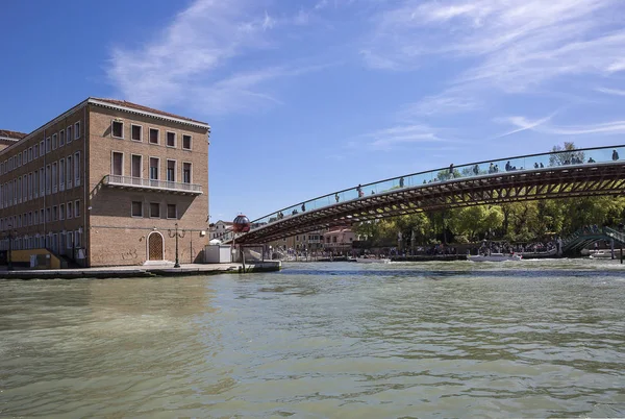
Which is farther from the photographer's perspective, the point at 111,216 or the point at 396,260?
the point at 396,260

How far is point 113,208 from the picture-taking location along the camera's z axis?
36312mm

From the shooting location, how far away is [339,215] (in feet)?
143

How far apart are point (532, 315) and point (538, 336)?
315 cm

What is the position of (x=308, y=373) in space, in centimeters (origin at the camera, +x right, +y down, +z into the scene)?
(-5, 220, 730)

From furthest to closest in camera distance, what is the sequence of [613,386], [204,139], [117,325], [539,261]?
1. [539,261]
2. [204,139]
3. [117,325]
4. [613,386]

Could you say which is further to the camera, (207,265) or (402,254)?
(402,254)

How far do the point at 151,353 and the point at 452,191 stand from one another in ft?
101

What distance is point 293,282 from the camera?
26.4 metres

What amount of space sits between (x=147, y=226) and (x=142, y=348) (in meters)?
30.3

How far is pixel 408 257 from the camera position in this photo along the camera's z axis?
6438 centimetres

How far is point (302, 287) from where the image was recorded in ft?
77.0

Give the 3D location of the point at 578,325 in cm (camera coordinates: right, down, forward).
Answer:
(543, 237, 1109)

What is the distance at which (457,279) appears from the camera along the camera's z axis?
27.0m

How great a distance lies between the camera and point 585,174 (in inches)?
1282

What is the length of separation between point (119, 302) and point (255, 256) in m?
30.3

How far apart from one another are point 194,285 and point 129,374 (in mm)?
17777

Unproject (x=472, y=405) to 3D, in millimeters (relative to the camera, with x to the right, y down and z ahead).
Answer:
(1700, 2088, 5777)

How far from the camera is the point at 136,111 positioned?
1473 inches

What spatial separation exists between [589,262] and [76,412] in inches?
1829

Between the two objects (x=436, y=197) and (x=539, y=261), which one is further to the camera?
(x=539, y=261)

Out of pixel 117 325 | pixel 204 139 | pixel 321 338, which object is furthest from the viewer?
pixel 204 139

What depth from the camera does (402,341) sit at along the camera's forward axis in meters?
9.56
